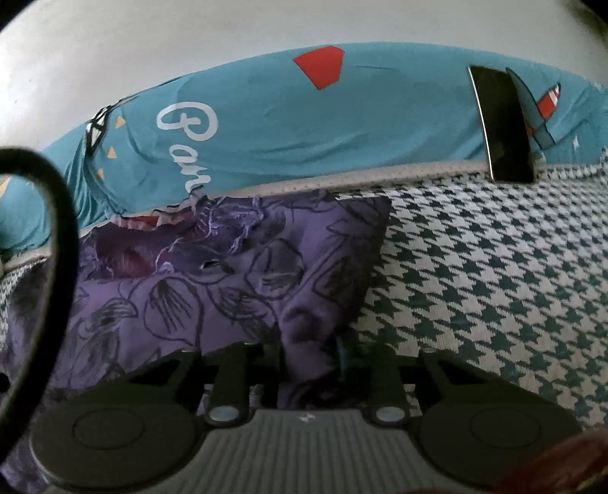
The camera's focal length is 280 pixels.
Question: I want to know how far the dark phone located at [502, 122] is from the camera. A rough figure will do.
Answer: 269 mm

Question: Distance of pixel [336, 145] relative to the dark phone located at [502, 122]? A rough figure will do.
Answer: 230 mm

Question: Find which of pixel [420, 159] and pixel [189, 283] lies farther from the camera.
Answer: pixel [420, 159]

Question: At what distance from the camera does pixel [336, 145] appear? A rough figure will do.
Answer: 320 mm

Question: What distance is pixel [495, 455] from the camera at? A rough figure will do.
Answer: 37 mm

